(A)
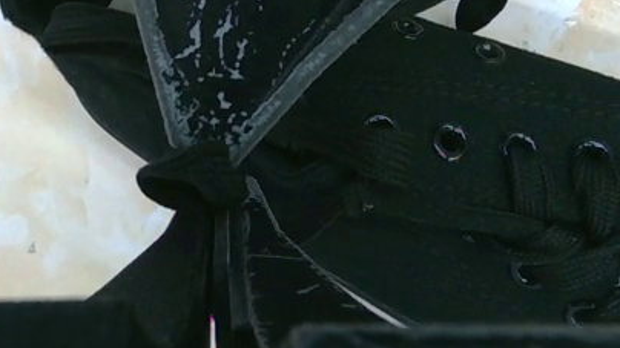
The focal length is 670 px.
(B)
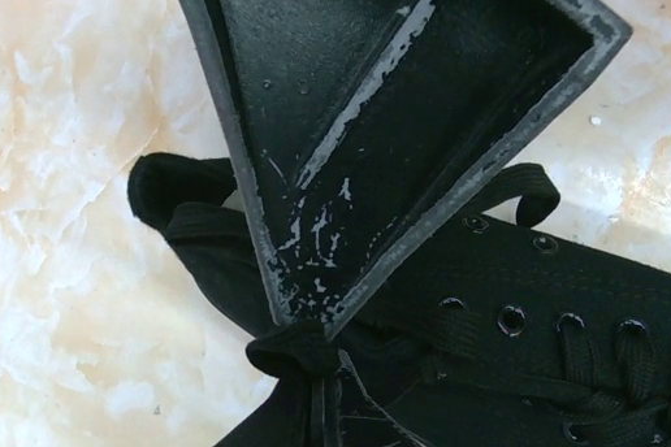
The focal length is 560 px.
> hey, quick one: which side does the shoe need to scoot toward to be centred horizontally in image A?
left
